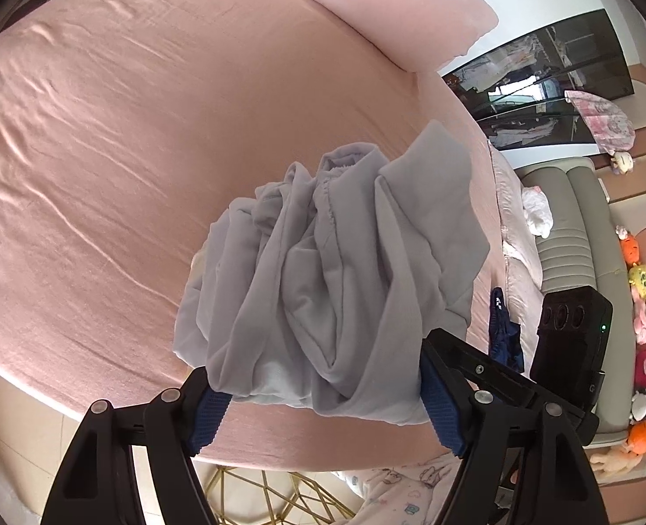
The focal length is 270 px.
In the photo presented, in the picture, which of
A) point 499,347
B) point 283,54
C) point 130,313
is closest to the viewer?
point 130,313

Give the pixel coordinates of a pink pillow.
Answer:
(395, 8)

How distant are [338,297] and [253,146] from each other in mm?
237

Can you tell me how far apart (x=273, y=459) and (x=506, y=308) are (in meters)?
0.791

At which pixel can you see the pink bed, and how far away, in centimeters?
(110, 154), 17.1 centimeters

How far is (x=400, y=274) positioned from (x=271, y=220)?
56 millimetres

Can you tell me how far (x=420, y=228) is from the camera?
106 mm

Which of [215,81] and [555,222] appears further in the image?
[555,222]

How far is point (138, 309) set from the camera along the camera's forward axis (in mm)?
175

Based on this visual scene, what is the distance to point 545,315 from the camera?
0.554 feet

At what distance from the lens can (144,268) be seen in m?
0.184

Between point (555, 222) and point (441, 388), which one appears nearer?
point (441, 388)

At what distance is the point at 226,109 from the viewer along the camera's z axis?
25.4cm

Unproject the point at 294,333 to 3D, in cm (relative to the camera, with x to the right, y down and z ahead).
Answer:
(-1.0, 2.4, 9.0)

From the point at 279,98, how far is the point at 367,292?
31.5cm

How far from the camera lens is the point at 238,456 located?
19.2 centimetres

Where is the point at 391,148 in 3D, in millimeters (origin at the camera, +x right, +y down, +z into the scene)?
(118, -198, 431)

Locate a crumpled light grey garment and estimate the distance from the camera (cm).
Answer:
[338,267], 9.4 cm

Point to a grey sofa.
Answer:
[566,250]

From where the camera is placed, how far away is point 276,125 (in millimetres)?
291

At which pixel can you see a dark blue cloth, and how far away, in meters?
(502, 333), 0.564 meters

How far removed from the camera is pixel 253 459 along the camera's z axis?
7.86 inches
